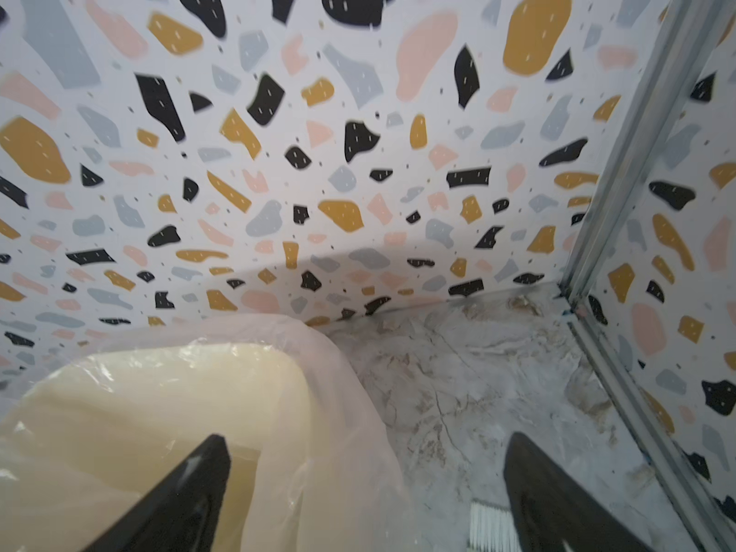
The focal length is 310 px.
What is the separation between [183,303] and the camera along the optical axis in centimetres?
48.8

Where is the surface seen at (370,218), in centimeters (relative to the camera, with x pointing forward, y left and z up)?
(40.2, -0.3, 7.0)

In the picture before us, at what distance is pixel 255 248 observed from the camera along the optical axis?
425mm

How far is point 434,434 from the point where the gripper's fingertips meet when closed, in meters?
0.330

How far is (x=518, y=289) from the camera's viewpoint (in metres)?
0.501

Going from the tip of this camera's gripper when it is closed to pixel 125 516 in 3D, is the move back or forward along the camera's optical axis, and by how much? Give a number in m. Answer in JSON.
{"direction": "back", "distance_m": 0.033}

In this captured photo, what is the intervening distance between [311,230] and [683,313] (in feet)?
1.429

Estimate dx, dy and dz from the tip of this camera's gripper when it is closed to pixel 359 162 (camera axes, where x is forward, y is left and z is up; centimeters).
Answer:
(25.3, 0.8, 17.0)

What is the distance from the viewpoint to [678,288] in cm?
34.1

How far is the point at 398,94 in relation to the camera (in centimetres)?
30.2

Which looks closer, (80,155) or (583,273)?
(80,155)

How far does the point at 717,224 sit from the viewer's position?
29.1cm

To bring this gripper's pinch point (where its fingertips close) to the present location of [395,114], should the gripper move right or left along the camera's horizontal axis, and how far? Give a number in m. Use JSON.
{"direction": "right", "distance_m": 0.030}

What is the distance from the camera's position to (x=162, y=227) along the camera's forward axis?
39.1cm

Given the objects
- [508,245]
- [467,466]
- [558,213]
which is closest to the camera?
[467,466]

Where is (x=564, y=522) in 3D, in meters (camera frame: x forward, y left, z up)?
(0.074, -0.047, -0.055)

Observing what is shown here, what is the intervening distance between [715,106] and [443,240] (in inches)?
10.84

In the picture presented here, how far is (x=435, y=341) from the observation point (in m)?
0.463

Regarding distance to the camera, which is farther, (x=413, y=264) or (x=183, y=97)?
(x=413, y=264)

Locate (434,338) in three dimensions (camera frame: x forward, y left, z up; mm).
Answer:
(466, -99, -88)

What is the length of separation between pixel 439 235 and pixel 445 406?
21.2 cm

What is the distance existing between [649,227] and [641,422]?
22.0 cm

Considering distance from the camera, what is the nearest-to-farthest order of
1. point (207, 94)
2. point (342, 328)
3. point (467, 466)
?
point (207, 94)
point (467, 466)
point (342, 328)

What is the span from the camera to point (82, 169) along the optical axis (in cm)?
33.2

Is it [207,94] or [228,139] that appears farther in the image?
[228,139]

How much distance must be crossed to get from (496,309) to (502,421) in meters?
0.156

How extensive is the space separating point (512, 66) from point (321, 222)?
0.255 metres
